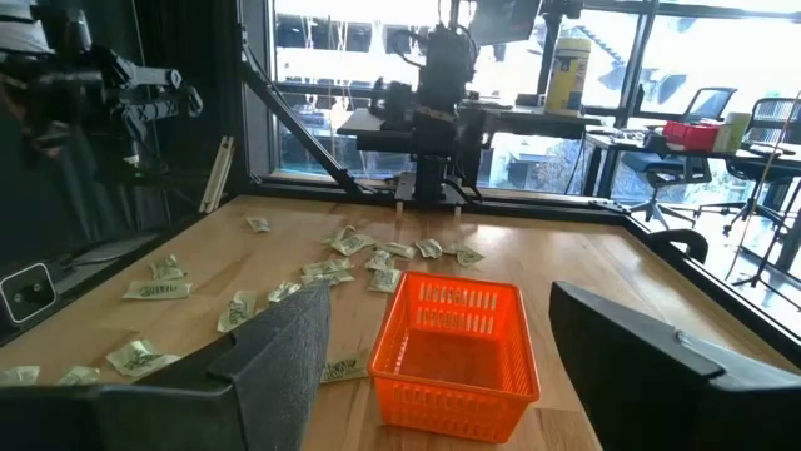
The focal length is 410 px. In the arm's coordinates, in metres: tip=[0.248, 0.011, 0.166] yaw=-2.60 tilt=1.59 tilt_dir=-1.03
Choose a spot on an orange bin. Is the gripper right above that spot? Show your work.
Orange bin: pixel (452, 361)
Where the gripper would land: below the image
Gap right in the image ≈ 0.041 m
Gap up in the image ≈ 0.212 m
Image right, in the arm's axes = (cos(yaw), sin(yaw)) = (cos(-2.60), sin(-2.60)) = (-0.857, -0.516)
Image up, in the arm's axes = (-sin(yaw), cos(yaw)) = (0.516, -0.857)
Move = gap right * image right + gap up * image up = 0.041 * (-0.857, -0.516) + 0.212 * (0.516, -0.857) = (0.074, -0.203) m
Goal = tip + move = (0.248, 0.011) + (0.074, -0.203) = (0.322, -0.192) m
Length of the move = sqrt(0.074^2 + (-0.203)^2) = 0.216 m
Lined up (within 0.02 m)? 0.216 >= 0.02, so no
